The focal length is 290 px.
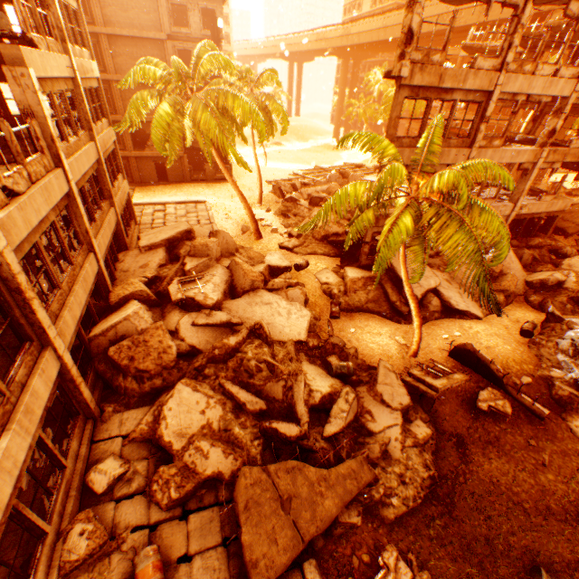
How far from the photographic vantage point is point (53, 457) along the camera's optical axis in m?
6.88

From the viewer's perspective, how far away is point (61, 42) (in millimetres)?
11047

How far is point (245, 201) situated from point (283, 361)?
40.4 feet

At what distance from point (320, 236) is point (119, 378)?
47.4 ft

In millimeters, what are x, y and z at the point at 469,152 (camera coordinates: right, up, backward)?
(8835, 6743, -14242)

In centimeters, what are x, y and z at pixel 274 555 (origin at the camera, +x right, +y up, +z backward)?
(-32, -580, -630)

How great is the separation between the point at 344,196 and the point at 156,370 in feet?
27.3

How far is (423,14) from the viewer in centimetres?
3766

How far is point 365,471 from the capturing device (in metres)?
7.85

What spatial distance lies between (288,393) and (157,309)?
6458 mm

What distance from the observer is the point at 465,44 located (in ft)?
78.4

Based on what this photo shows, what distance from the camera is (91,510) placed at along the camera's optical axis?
7.02m

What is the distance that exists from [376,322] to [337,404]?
655 centimetres

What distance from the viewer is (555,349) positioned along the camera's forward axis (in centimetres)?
1276

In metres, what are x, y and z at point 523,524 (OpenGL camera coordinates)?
(6.61, -6.63, -8.18)

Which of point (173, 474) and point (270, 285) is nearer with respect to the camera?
point (173, 474)

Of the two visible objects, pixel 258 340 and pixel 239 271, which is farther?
pixel 239 271

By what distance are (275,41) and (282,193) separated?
71.9 m

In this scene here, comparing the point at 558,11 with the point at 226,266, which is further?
the point at 558,11

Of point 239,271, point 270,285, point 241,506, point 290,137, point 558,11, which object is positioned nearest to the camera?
point 241,506

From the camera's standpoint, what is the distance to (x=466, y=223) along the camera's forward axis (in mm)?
7848

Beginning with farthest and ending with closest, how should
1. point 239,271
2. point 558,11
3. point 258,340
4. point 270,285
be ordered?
point 558,11 > point 270,285 > point 239,271 > point 258,340

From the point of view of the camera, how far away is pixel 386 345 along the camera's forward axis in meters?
13.2
